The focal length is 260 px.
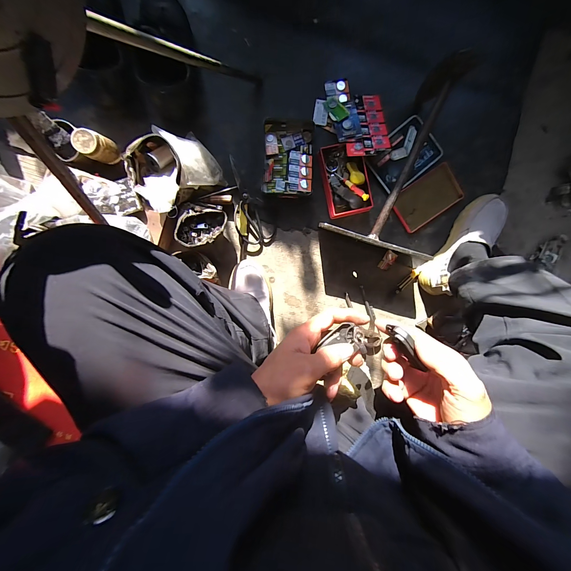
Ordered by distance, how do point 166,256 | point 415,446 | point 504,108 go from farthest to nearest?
point 504,108, point 166,256, point 415,446

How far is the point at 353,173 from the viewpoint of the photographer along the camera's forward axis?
0.578 metres

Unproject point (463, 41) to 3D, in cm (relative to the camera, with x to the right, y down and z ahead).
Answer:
(37.5, -51.6, 55.1)

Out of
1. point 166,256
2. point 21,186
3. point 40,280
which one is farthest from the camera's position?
point 21,186

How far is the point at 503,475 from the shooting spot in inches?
8.72

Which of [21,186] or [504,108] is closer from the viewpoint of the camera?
[21,186]

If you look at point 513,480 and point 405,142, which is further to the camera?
point 405,142

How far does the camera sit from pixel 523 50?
0.564 m

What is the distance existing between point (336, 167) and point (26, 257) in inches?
21.98

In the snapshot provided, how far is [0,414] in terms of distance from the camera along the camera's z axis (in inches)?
21.80

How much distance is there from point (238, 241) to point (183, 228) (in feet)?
0.410

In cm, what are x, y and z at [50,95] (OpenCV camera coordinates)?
(-21.6, -17.5, 23.9)

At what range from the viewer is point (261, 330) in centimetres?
52.9

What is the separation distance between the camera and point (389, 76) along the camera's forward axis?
0.582m

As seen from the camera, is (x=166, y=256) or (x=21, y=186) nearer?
(x=166, y=256)

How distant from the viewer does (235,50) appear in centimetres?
55.1

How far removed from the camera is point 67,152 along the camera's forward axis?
1.776 feet

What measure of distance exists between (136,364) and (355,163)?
1.867 feet

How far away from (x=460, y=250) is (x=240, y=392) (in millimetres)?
560

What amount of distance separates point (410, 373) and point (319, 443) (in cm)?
13.0

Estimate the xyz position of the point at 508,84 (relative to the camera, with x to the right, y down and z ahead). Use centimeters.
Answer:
(50.4, -45.3, 58.8)

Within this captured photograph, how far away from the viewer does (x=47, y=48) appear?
223 mm

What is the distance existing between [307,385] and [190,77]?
60.0 centimetres
